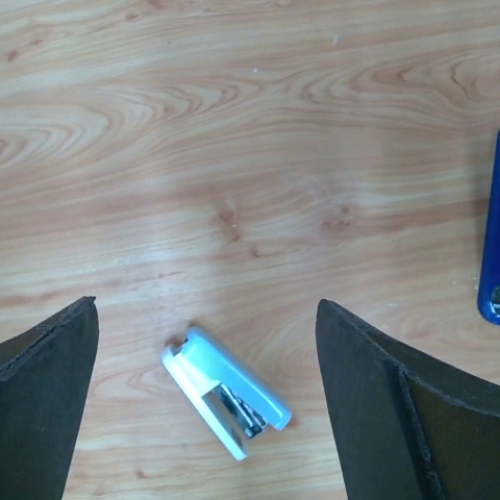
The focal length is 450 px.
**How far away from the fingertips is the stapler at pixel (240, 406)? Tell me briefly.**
Measured at the fingertips, my distance to the stapler at pixel (240, 406) is 216 mm.

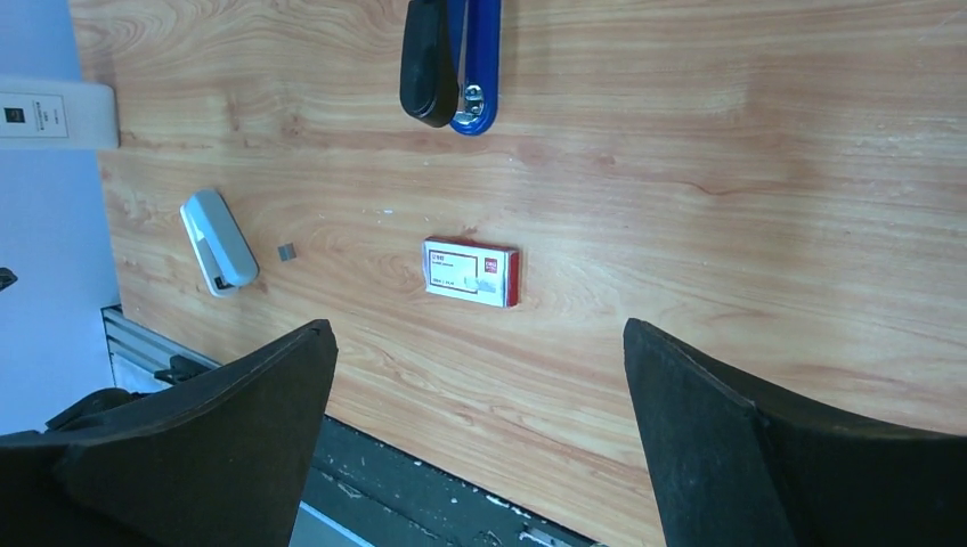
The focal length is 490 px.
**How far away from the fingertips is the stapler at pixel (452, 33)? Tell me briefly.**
Measured at the fingertips, my distance to the stapler at pixel (452, 33) is 191 mm.

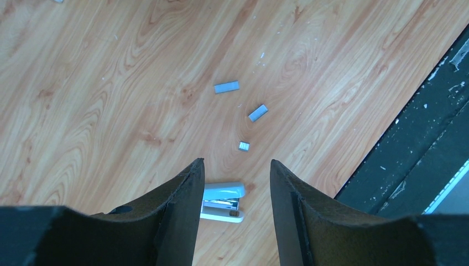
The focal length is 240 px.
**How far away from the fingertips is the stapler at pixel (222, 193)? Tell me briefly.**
Measured at the fingertips, my distance to the stapler at pixel (222, 193) is 208 mm.

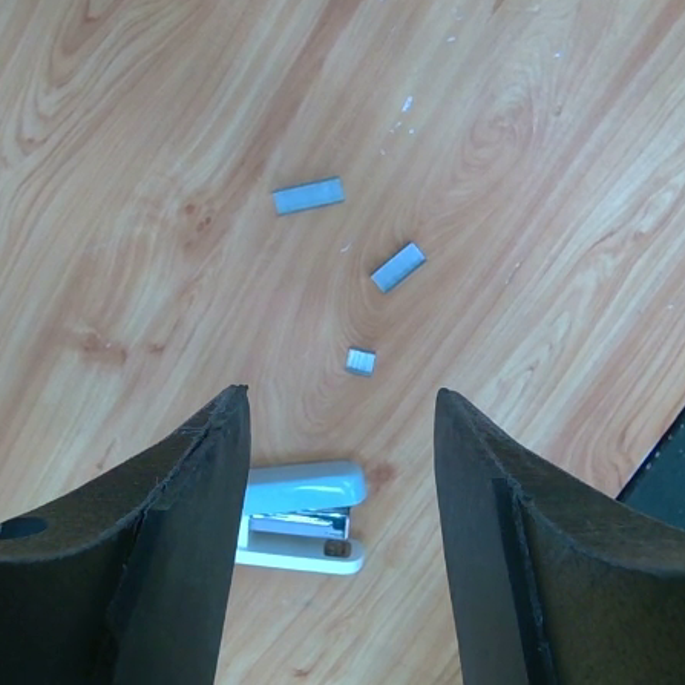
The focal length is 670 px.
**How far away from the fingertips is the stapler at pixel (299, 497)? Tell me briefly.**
Measured at the fingertips, my distance to the stapler at pixel (299, 497) is 206 mm.

